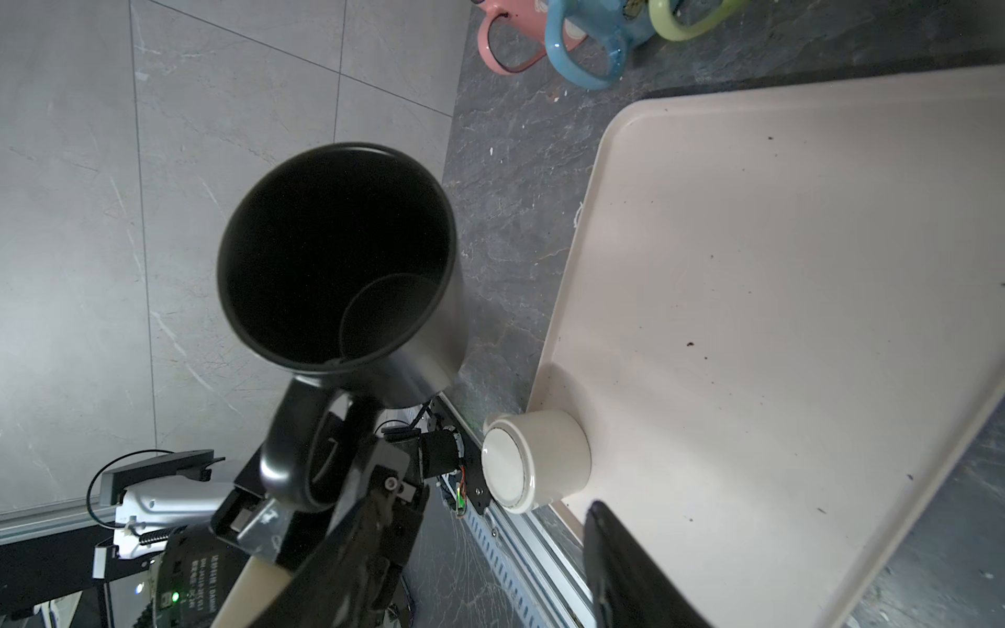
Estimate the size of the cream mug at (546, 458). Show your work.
True span: about 11.0 cm
Opposite edges: (482, 469), (590, 452)
Span in pixels = sqrt((590 - 482)^2 + (469 - 452)^2) = 109 px
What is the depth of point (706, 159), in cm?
26.9
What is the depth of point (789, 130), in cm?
22.8
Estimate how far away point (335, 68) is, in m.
0.576
